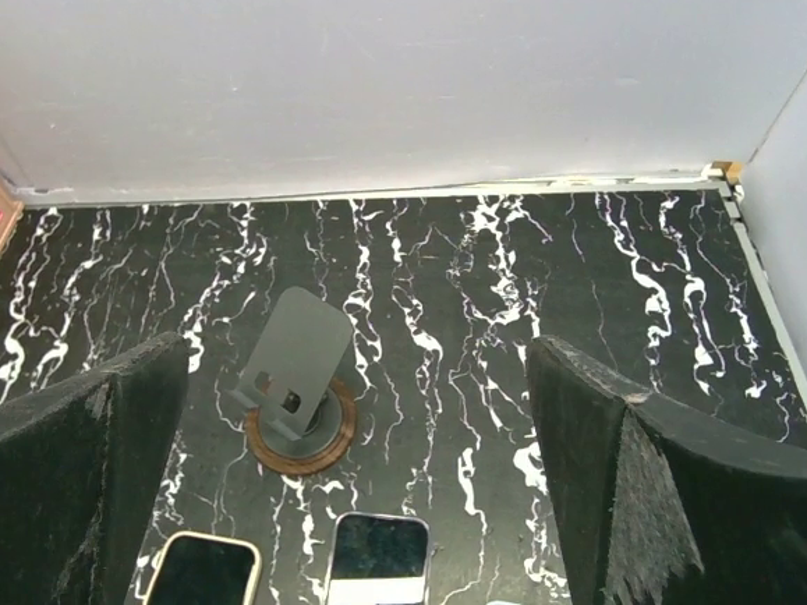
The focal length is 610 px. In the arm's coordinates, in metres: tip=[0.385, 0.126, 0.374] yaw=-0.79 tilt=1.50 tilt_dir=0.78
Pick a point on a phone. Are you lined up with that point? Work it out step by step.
Phone: at (378, 566)
Going straight down, the gripper lands at: (405, 588)
Offset right in the picture ≈ -0.019 m
Offset up in the picture ≈ 0.013 m
Picture right, in the arm's axes = (cos(yaw), sin(yaw)) = (cos(-0.79), sin(-0.79)) = (0.704, -0.710)
Picture up, in the arm's axes = (-sin(yaw), cos(yaw)) = (0.710, 0.704)
Move = offset right × picture right + offset up × picture up = -0.019 × (0.704, -0.710) + 0.013 × (0.710, 0.704) = (-0.004, 0.023) m
New position = tip + move = (0.385, 0.126) + (-0.004, 0.023) = (0.381, 0.149) m
Length of the move = √((-0.004)² + 0.023²) = 0.023 m
Lined up (within 0.02 m)? 0.023 ≥ 0.02, so no
